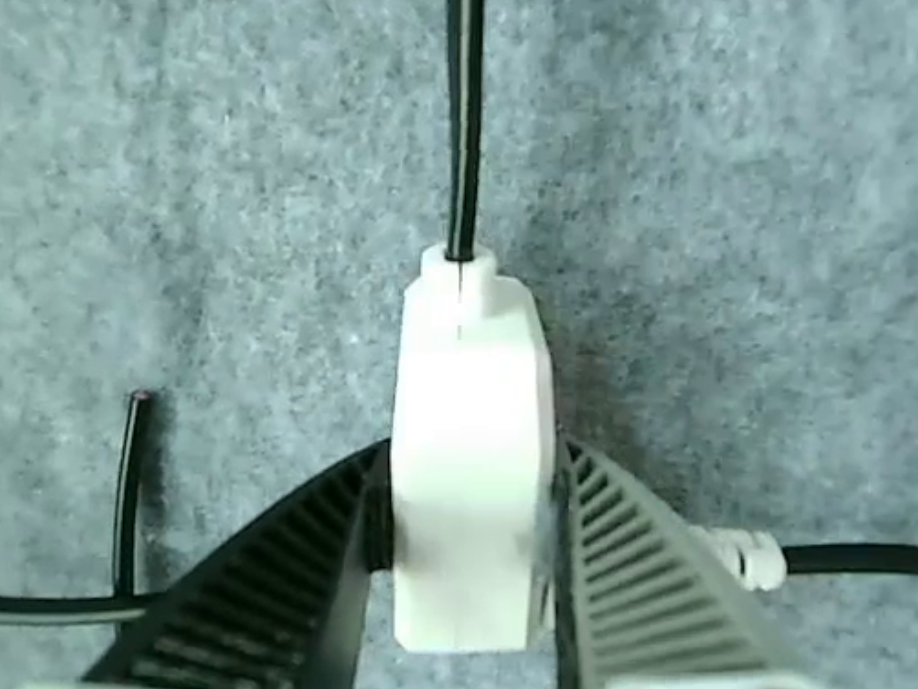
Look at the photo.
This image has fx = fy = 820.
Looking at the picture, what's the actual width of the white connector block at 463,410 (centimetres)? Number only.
2.2
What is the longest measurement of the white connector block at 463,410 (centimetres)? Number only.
5.7
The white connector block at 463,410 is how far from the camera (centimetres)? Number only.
11.0
